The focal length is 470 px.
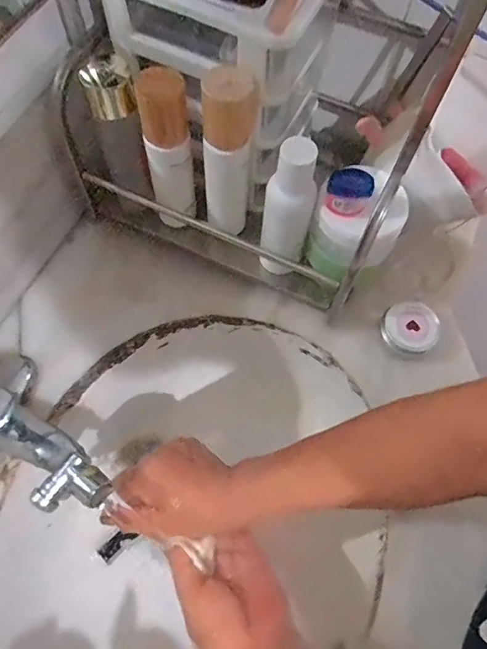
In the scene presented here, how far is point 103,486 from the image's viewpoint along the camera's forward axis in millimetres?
353

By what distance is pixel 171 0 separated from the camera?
13.96 inches

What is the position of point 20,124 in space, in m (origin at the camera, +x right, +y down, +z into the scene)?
(-0.192, -0.172, 0.406)

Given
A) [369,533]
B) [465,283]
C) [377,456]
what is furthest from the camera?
[465,283]

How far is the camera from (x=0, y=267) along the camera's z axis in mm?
455

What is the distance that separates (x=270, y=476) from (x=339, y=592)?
0.18 metres

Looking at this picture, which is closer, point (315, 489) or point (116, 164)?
point (315, 489)

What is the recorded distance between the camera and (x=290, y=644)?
1.102 feet

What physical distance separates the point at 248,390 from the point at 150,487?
215 mm

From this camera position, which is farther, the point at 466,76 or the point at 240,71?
the point at 466,76

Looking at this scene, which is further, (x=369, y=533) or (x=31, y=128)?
(x=369, y=533)

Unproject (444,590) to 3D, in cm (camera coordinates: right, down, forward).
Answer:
(17.4, 23.0, 40.9)

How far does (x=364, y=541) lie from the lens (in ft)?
1.57

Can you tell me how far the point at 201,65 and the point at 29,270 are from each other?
0.27 metres

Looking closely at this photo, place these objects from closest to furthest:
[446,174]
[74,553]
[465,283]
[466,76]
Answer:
1. [446,174]
2. [466,76]
3. [74,553]
4. [465,283]

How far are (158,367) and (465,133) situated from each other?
0.42 meters

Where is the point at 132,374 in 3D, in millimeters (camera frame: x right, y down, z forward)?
(-134, 61, 572)

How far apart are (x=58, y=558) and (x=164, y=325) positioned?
0.28 meters

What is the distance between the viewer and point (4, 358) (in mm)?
472

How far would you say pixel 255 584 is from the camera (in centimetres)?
37.8

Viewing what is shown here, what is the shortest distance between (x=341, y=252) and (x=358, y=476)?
18.5cm

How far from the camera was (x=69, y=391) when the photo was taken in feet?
1.60

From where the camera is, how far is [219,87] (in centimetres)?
34.9
